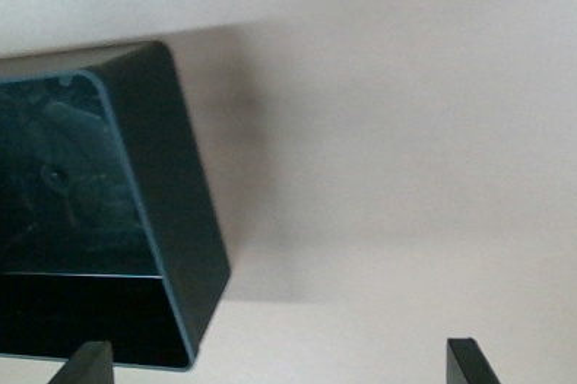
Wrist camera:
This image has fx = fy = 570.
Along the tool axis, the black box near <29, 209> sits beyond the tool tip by 13.9 in.
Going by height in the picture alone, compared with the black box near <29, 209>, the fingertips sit lower.
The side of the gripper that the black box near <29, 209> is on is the left.
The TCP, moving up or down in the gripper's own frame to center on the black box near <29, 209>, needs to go 1.7 in down.
